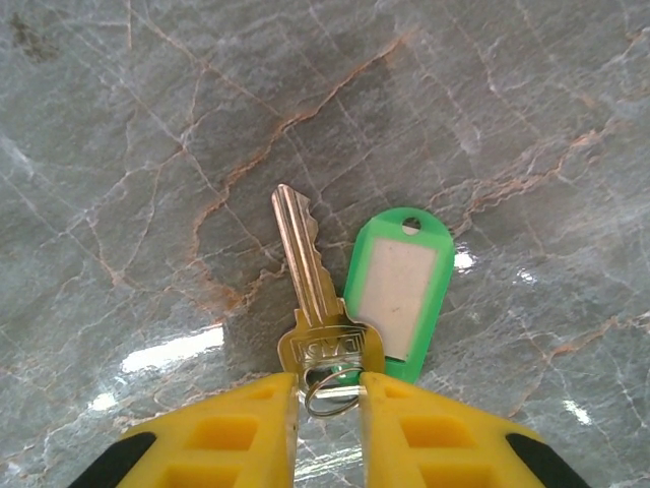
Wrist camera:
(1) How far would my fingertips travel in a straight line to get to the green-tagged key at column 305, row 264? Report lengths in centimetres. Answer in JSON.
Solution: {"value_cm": 3.1}
